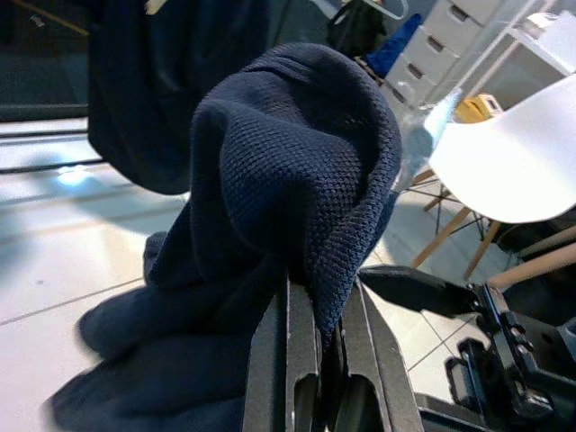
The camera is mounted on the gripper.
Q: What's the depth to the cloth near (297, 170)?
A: 3.3 inches
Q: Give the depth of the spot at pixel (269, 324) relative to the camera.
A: 2.9 inches
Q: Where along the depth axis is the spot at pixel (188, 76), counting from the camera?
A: 27.7 inches
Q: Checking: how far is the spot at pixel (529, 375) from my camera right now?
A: 6.3 inches
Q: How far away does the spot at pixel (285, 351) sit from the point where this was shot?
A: 2.8 inches
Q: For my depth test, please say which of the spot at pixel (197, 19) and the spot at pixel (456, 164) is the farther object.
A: The spot at pixel (456, 164)
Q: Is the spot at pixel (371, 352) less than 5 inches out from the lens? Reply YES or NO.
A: YES
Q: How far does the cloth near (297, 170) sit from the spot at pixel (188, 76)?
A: 27.6 inches
